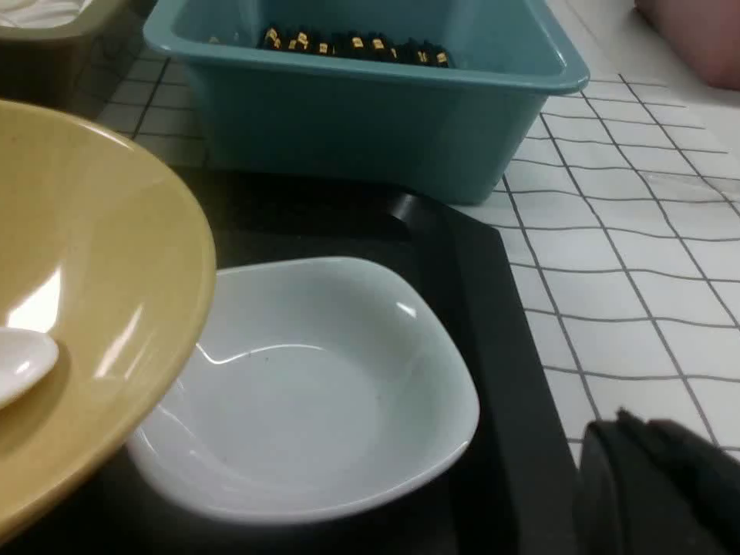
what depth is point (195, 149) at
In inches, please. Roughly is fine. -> 18 inches
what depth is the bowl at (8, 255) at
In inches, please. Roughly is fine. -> 11 inches
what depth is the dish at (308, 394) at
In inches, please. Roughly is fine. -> 12 inches
